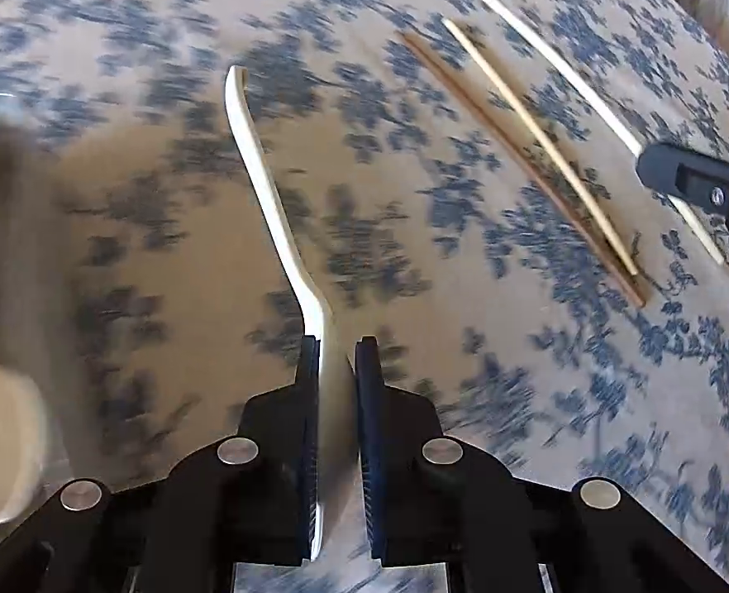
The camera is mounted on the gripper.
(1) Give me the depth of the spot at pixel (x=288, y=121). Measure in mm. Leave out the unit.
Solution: 240
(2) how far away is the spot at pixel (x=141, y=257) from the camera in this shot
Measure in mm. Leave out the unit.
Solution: 200
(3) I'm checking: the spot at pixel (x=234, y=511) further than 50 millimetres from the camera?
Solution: yes
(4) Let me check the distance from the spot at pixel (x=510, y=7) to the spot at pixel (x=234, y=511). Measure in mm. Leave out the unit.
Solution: 364
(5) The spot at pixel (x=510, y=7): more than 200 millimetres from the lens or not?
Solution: yes
